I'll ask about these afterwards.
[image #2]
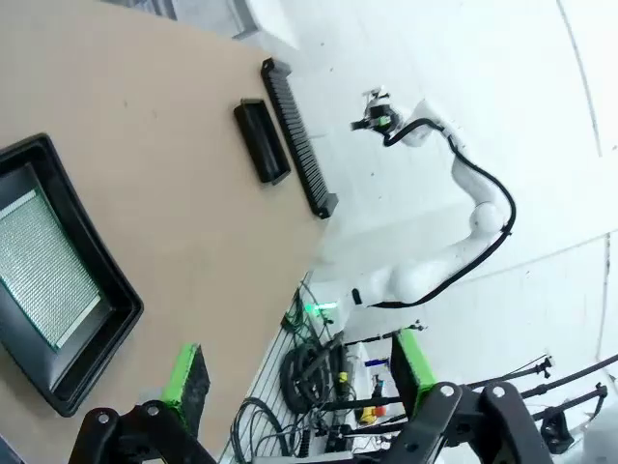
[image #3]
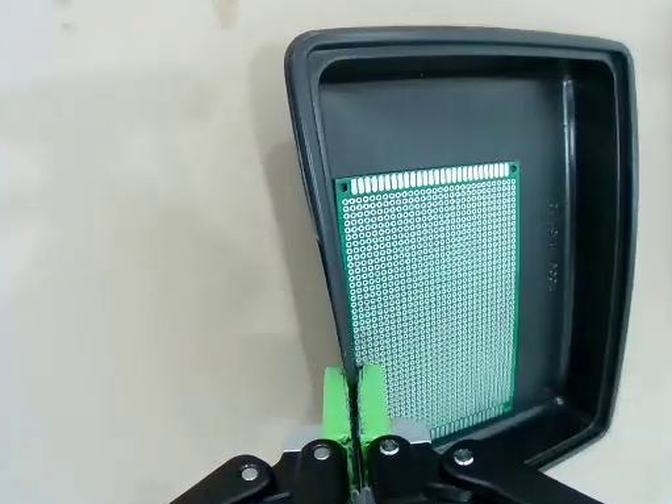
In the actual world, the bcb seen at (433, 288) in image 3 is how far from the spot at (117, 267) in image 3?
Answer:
about 11.0 cm
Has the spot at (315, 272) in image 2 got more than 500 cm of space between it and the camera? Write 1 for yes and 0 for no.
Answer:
0
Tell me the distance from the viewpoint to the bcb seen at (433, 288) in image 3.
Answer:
about 16.5 cm
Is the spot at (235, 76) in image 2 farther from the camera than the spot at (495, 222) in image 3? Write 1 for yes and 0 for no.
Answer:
1
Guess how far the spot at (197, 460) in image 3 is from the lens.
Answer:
about 17.5 cm
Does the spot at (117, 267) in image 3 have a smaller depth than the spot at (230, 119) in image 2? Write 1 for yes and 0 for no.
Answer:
1
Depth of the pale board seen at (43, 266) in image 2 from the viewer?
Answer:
about 23.6 cm
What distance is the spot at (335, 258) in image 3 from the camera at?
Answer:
about 12.9 cm
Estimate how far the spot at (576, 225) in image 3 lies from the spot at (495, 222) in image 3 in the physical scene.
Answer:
about 4.4 cm
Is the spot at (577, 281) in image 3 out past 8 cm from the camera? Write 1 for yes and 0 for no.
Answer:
1
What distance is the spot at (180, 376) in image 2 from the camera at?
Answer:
about 11.2 cm
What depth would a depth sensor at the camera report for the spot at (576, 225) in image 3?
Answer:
about 18.1 cm
